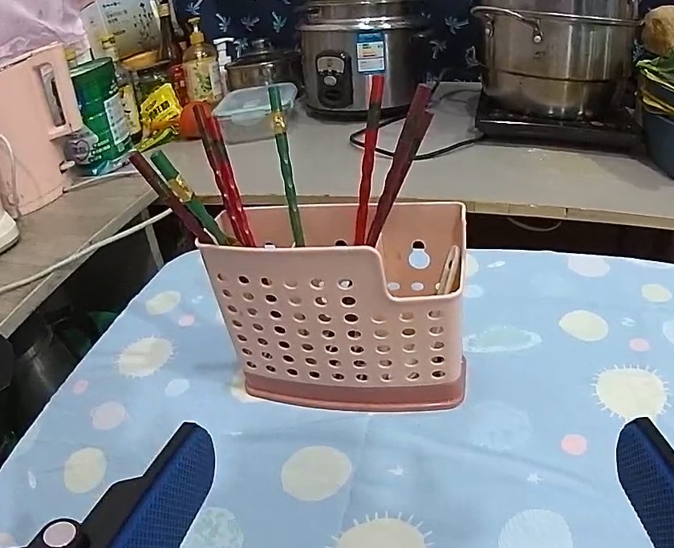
Of pixel (488,161) and pixel (62,235), the one sitting further away is pixel (488,161).
From the lens, pixel (643,283) is about four hundred sixty-nine millimetres away.
Pixel (521,49) and pixel (488,161) are one hundred ninety millimetres apart.
The distance from the camera to pixel (263,378) is four hundred nine millimetres.
From pixel (148,273) to pixel (643,283) it is seven hundred thirty-six millimetres.
From the viewpoint of this photo, pixel (521,49) is six hundred seventy-three millimetres away.
The distance from pixel (322,130) to pixel (62,235) is five hundred one millimetres.
In this image, the depth of pixel (322,130) is roughly nine hundred millimetres.
